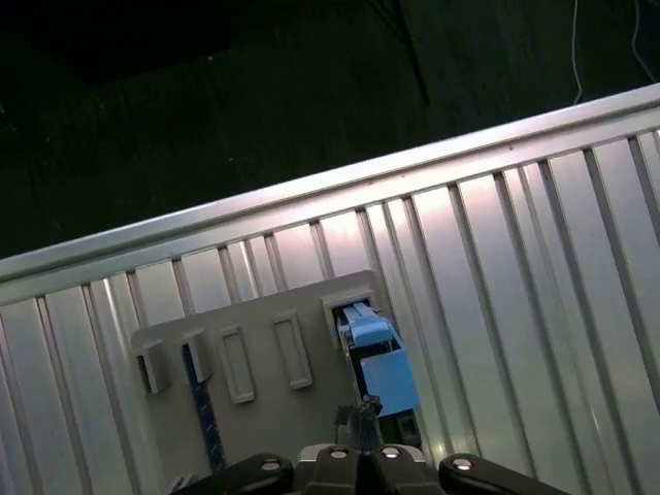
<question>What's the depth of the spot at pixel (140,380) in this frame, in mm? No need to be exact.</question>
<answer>305</answer>
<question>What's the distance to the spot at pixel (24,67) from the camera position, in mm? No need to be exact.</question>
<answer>1161</answer>
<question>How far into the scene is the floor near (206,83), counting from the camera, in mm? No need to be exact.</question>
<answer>1166</answer>
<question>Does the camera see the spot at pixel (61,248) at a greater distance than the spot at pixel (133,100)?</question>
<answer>No</answer>
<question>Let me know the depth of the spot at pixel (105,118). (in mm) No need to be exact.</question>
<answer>1161</answer>
